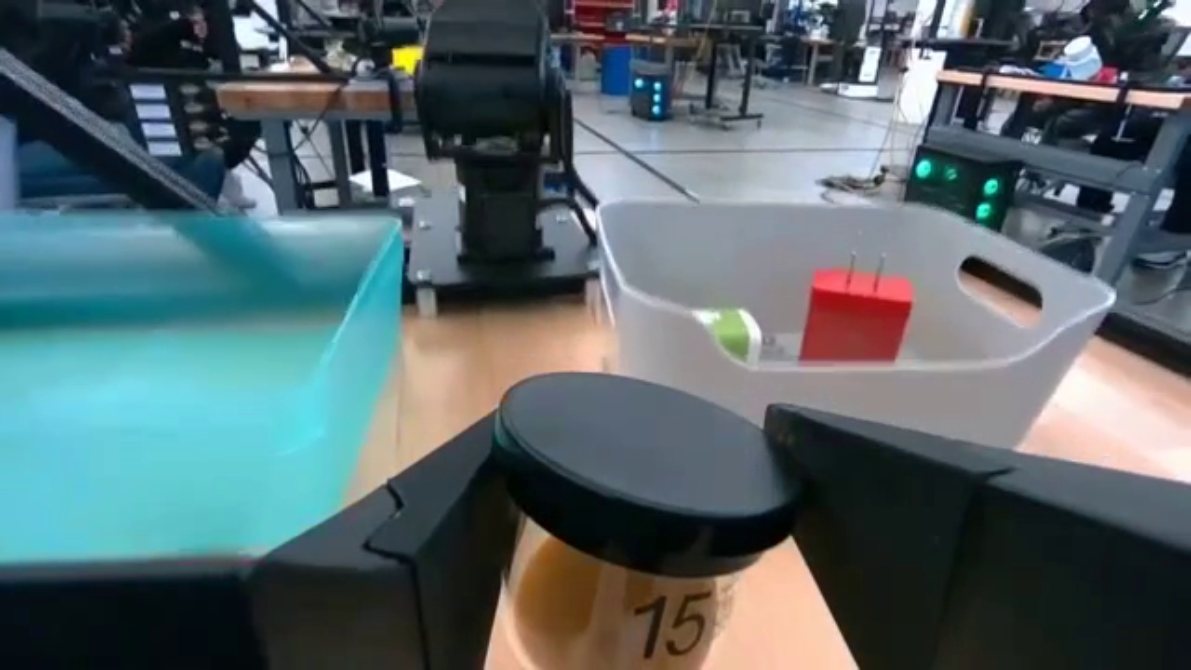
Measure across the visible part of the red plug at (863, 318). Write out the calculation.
Actual size: about 4.5 cm
Edges: (809, 310), (906, 325)
Size in pixels = sqrt((906 - 809)^2 + (325 - 310)^2) = 98 px
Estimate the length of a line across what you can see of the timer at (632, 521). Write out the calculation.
Actual size: about 3.6 cm
Edges: (520, 521), (793, 521)
Size in pixels = 793 - 520 = 273 px
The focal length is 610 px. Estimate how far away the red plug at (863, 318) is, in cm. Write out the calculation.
Distance = focal length * actual size / size in pixels = 610 * 4.5 / 98 = 28.0 cm
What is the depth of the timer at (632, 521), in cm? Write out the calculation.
Distance = focal length * actual size / size in pixels = 610 * 3.6 / 273 = 8.0 cm
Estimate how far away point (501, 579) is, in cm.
9.0
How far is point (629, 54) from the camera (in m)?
5.471
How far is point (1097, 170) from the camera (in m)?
2.498
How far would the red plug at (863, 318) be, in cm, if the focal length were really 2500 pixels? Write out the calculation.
Distance = focal length * actual size / size in pixels = 2500 * 4.5 / 98 = 114.8 cm
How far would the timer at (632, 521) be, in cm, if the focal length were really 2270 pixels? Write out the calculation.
Distance = focal length * actual size / size in pixels = 2270 * 3.6 / 273 = 29.9 cm
